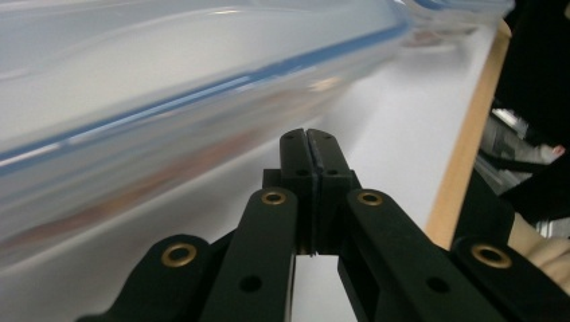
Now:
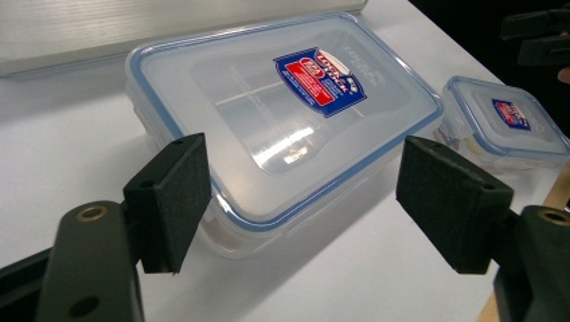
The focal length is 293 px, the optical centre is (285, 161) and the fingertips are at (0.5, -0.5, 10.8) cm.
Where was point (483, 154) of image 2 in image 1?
[418, 13]
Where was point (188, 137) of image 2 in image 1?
out of view
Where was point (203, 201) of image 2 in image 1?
out of view
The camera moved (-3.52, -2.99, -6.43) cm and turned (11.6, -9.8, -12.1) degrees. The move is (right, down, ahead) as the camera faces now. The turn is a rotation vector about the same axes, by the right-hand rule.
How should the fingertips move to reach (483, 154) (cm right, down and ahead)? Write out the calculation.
Same point in image 1: (418, 13)
Lens distortion: small
With the camera's turn undone = (418, 13) rotated by (-11.6, 9.8, 12.1) degrees = (495, 106)
Shift in y = 106 - 154 = -48 px
Pixels from centre = 106 - 161 = -55 px
Depth = (focal length * move down - pixels from centre * move ahead) / shift = (293 * (-2.99) - (-55) * (-6.43)) / (-48) = (-876.07 - 353.65) / (-48) = -1229.72 / (-48) = 25.6 cm
Right of the camera: about 17.5 cm
Down from the camera: about -0.6 cm
Offset = (right, down, depth) - fingertips = (17.5, -0.6, 25.6) - (0.5, -0.5, 10.8) = (17.0, -0.1, 14.8) cm
Between the fingers? no
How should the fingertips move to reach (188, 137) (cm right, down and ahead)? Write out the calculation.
Same point in image 1: out of view, so can't triangulate
Estimated depth: about 10.0 cm
Right of the camera = (x - centre x) * depth / focal length = (188 - 285) * 10.0 / 293 = -3.3 cm
Down from the camera = (y - centre y) * depth / focal length = (137 - 161) * 10.0 / 293 = -0.8 cm
Offset = (right, down, depth) - fingertips = (-3.3, -0.8, 10.0) - (0.5, -0.5, 10.8) = (-3.8, -0.3, -0.8) cm
Between the fingers? maybe
